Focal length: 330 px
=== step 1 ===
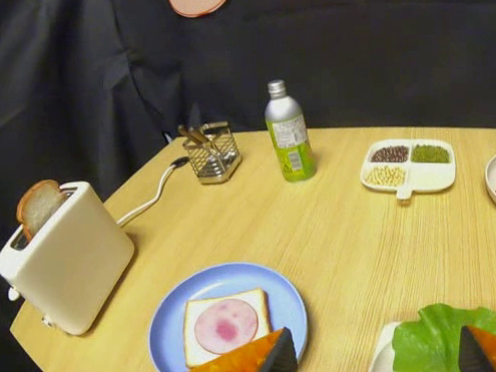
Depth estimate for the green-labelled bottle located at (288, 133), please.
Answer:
53.4 cm.
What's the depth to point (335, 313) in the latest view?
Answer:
33.5 cm.
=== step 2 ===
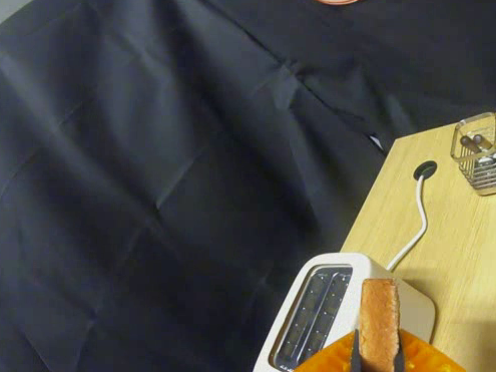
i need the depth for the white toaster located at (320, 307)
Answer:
33.5 cm.
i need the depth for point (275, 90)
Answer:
101.0 cm.
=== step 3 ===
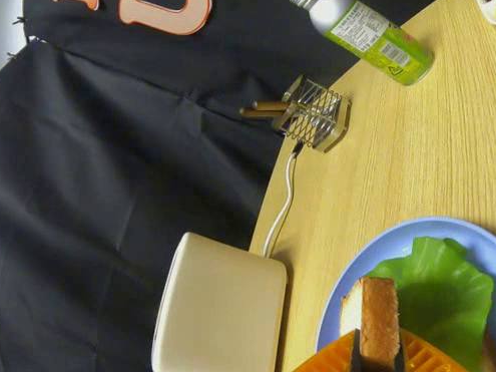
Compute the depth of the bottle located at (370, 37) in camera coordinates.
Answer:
31.4 cm.
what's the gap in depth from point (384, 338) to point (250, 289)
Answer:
29.3 cm.
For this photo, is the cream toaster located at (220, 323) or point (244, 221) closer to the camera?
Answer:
The cream toaster located at (220, 323).
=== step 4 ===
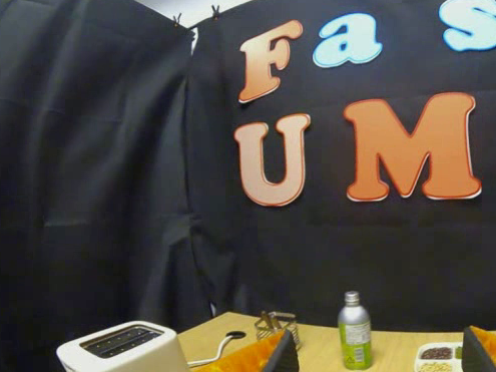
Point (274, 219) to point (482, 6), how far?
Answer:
102.3 cm.
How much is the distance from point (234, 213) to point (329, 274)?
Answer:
43.9 cm.
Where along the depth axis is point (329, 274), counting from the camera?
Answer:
93.9 cm.
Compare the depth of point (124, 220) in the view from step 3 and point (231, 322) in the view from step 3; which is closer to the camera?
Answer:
Point (231, 322) in the view from step 3.
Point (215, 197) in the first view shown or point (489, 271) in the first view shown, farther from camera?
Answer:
Point (215, 197) in the first view shown.
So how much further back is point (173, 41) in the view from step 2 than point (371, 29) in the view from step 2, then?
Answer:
26.6 cm.
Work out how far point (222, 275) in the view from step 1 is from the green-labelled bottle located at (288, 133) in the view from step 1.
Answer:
27.4 cm.
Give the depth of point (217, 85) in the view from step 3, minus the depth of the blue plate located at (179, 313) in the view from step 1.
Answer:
68.3 cm.
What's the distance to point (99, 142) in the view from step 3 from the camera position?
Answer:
110.6 cm.
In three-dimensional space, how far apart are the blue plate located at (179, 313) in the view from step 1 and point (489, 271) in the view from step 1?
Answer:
39.1 cm.
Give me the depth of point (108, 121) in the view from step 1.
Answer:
114.1 cm.
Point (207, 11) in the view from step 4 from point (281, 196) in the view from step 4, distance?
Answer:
123.4 cm.
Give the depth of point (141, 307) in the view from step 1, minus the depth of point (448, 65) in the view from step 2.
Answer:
-17.7 cm.
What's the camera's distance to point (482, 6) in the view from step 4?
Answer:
65.0 cm.
